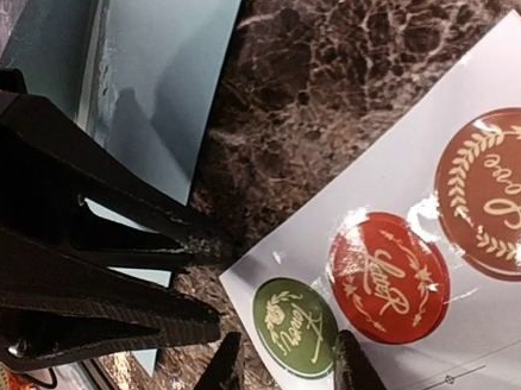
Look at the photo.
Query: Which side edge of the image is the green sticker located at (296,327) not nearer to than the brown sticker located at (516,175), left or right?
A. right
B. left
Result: A. right
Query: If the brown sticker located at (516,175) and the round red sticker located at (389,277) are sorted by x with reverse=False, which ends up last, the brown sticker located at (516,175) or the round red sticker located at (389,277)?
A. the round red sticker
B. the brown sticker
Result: B. the brown sticker
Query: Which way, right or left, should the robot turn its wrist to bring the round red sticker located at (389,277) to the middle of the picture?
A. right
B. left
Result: A. right
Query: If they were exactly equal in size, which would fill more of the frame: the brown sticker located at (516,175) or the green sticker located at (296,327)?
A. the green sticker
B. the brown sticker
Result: B. the brown sticker
